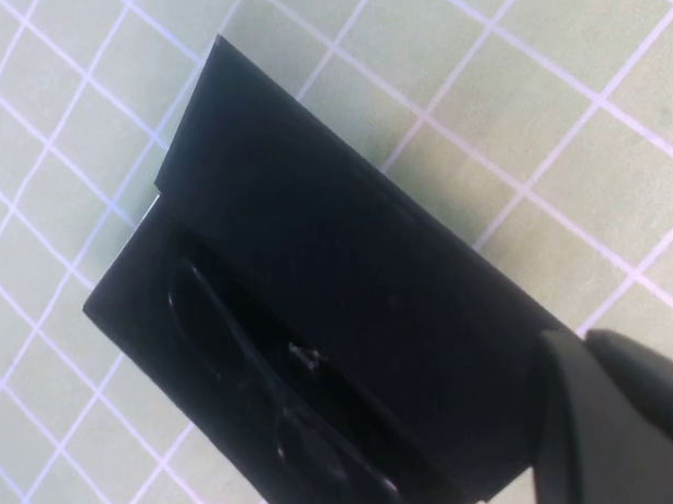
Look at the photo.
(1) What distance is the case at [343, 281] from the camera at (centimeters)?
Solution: Approximately 23 centimeters.
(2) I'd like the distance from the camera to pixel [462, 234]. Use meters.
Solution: It's roughly 0.26 meters from the lens.
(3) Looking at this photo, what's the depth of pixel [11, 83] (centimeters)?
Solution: Looks like 33 centimeters.
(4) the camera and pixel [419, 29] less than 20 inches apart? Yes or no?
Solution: Yes.
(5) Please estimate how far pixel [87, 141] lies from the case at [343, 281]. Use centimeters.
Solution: That's roughly 16 centimeters.
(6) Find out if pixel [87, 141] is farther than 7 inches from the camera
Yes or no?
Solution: Yes.
